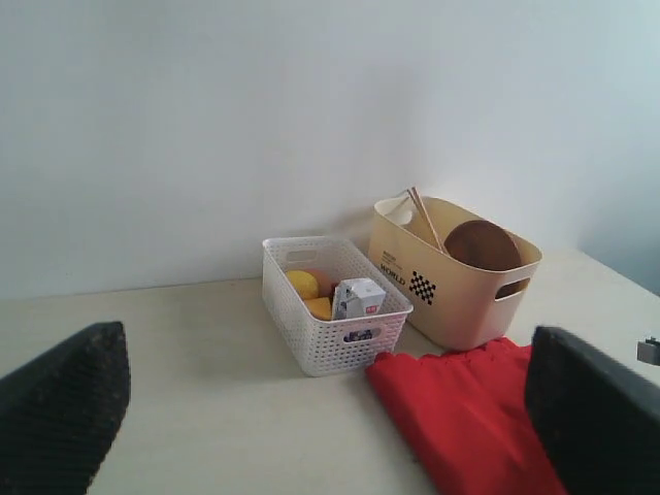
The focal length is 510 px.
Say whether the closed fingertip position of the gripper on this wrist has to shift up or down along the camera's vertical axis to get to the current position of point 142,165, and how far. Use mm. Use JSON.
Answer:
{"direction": "up", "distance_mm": 110}

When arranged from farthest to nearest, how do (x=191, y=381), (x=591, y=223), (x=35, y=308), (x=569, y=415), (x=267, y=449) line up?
(x=591, y=223), (x=35, y=308), (x=191, y=381), (x=267, y=449), (x=569, y=415)

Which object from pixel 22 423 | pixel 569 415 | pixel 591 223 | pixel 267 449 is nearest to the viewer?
pixel 22 423

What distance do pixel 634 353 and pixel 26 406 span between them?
0.925 m

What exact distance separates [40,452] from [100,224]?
25.64 inches

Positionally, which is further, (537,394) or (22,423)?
(537,394)

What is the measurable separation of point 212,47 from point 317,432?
474 mm

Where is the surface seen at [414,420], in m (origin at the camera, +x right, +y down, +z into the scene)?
(0.097, 0.220, 0.575)

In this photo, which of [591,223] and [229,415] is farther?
[591,223]

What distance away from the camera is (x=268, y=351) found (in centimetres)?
67.4

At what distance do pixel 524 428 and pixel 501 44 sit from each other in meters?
0.573

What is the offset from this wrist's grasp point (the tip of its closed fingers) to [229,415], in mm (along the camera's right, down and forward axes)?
(-110, 178, 443)

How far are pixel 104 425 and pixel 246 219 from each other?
67.6cm

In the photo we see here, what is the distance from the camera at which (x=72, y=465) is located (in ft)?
0.314

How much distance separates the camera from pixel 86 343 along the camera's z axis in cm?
10.1

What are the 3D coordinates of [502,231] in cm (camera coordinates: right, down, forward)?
(27.9, 1.1, 81.2)

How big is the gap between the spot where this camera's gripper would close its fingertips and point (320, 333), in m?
0.498

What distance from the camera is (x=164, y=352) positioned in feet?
2.092

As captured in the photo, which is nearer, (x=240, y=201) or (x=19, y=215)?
(x=19, y=215)

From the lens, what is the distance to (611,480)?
0.089 m

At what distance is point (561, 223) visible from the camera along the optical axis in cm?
112.3

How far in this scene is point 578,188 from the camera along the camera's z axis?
3.566ft

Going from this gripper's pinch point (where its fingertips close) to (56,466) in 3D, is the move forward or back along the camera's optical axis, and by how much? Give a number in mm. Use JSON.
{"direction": "back", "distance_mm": 29}

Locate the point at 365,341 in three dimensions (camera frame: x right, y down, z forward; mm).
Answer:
(48, 150, 649)

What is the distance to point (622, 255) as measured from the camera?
1.295m

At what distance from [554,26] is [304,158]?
1.559ft

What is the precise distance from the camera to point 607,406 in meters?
0.090
